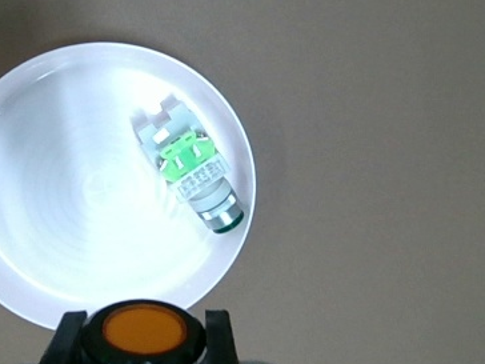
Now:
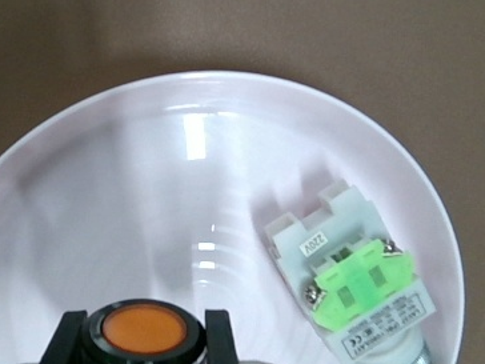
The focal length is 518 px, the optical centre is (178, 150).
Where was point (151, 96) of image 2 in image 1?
[66, 58]
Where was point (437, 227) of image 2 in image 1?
[234, 125]
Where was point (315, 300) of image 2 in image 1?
[161, 165]
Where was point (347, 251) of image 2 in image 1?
[178, 138]
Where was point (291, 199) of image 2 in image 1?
[152, 114]
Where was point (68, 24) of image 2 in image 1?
[19, 21]
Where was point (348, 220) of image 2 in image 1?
[180, 122]
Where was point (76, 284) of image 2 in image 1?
[33, 167]
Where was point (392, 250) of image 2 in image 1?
[203, 136]
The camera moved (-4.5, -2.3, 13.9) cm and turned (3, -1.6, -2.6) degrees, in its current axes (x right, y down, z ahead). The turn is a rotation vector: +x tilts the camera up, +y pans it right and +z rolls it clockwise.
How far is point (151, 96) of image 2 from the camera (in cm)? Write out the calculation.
Same point in image 1: (66, 58)
Lens distortion: small
Without the rotation = (66, 58) rotated by (-3, 1.6, 2.6) degrees = (86, 82)
Disparity in x = 86 - 151 = -65 px
Pixels from centre = 86 - 178 = -92 px
Depth = (focal length * move right - pixels from centre * move ahead) / disparity = (518 * (-4.5) - (-92) * 13.9) / (-65) = (-2331 - (-1278.8)) / (-65) = -1052.2 / (-65) = 16.2 cm
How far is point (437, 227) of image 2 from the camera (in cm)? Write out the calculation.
Same point in image 1: (234, 125)
Lens distortion: small
Without the rotation = (234, 125) rotated by (-3, 1.6, 2.6) degrees = (249, 155)
Disparity in x = 249 - 437 = -188 px
Pixels from centre = 249 - 178 = 71 px
Depth = (focal length * move right - pixels from centre * move ahead) / disparity = (518 * (-4.5) - 71 * 13.9) / (-188) = (-2331 - 986.9) / (-188) = -3317.9 / (-188) = 17.6 cm
